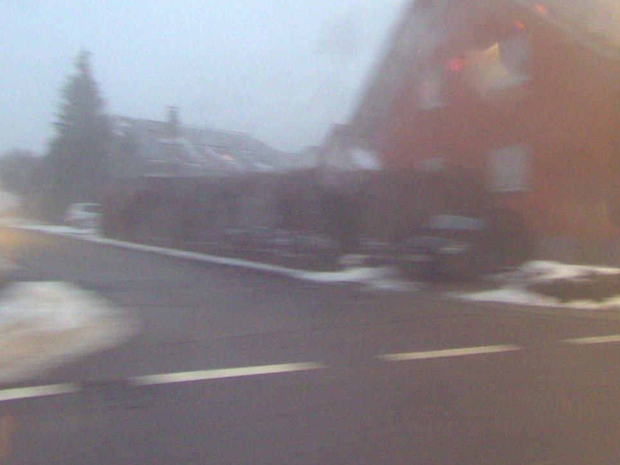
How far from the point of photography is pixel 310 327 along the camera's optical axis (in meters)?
7.69

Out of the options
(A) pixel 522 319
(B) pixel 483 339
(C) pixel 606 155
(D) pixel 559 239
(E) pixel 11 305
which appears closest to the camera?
(E) pixel 11 305

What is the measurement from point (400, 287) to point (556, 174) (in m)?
6.55

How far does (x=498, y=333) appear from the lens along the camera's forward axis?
7.88 meters

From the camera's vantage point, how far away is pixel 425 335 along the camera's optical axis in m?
7.62

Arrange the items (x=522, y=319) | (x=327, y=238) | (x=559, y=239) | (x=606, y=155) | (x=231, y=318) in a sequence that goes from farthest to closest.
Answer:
1. (x=559, y=239)
2. (x=606, y=155)
3. (x=327, y=238)
4. (x=522, y=319)
5. (x=231, y=318)

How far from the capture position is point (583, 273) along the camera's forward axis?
11124mm

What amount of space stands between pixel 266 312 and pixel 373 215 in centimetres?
632

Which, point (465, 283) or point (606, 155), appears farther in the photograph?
point (606, 155)

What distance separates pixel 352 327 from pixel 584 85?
10692mm

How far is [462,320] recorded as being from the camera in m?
8.69

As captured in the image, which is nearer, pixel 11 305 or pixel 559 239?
pixel 11 305

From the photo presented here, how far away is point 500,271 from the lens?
1308 cm

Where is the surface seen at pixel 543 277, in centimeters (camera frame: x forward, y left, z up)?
(1106, -393, -72)

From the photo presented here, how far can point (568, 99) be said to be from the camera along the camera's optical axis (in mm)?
15874

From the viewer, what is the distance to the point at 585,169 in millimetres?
15314

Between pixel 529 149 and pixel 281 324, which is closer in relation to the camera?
pixel 281 324

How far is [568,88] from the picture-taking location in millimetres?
15797

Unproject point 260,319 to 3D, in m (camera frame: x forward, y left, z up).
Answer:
(8.00, 0.63, -1.05)

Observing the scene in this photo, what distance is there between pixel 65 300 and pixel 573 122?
41.9 feet

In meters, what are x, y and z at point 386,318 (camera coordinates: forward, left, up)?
(8.50, -1.00, -1.09)

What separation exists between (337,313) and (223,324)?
1.82 meters

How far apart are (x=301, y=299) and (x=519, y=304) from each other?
142 inches
